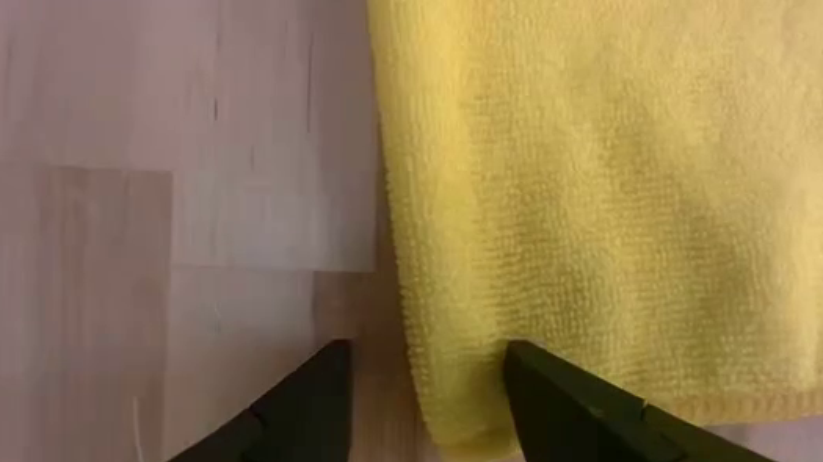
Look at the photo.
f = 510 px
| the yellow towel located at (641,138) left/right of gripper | Right. |
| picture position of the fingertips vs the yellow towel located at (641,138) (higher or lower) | Lower. |
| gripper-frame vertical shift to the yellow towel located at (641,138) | 0.045 m up. |
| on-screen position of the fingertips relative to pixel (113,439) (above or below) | Above. |
